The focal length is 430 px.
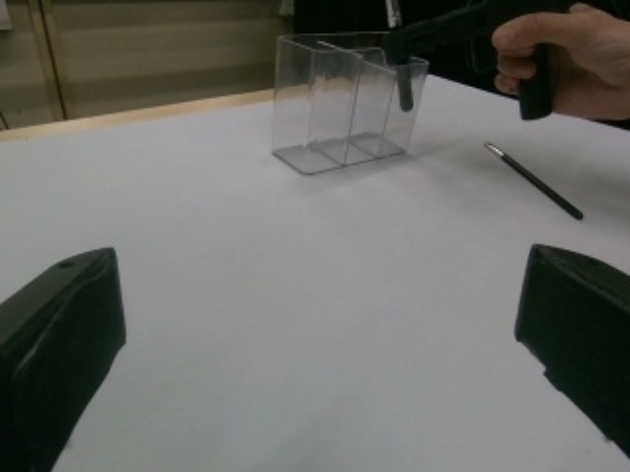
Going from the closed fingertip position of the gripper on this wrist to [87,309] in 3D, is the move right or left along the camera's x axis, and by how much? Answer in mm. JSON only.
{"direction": "left", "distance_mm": 41}

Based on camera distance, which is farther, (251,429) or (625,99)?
(625,99)

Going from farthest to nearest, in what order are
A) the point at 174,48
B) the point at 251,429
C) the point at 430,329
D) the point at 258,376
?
the point at 174,48, the point at 430,329, the point at 258,376, the point at 251,429

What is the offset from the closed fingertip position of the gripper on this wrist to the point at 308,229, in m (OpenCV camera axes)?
(-0.005, -0.012, 0.182)

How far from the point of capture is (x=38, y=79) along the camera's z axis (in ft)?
4.054

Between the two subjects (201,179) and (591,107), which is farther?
(591,107)

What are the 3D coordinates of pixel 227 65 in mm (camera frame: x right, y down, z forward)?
(-346, -670, 1655)

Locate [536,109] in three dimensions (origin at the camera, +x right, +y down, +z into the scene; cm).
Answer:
(18.9, -10.9, 38.2)

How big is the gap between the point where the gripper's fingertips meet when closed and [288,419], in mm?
92

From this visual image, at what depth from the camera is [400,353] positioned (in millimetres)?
213

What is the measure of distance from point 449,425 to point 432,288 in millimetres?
90

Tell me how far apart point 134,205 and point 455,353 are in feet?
0.743

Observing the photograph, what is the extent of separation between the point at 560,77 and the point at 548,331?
1.178 feet

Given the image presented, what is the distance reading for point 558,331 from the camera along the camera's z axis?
0.282ft

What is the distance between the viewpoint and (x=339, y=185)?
353mm

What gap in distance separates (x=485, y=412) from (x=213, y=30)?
1655 millimetres

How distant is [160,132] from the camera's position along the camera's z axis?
16.04 inches

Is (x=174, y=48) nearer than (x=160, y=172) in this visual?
No

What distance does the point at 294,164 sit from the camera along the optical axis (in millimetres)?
368

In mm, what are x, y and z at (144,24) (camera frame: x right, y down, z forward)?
(-570, -708, 1379)

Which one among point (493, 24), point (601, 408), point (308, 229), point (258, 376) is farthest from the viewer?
point (493, 24)

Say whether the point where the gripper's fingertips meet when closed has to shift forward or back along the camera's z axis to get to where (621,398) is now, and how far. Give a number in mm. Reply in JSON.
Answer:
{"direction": "back", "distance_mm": 40}

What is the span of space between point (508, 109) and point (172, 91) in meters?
1.307

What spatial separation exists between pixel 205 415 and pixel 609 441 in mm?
168

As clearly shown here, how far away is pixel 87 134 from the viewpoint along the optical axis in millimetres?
387

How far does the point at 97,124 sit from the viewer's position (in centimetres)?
46.1

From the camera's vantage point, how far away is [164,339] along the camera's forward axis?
0.200 meters
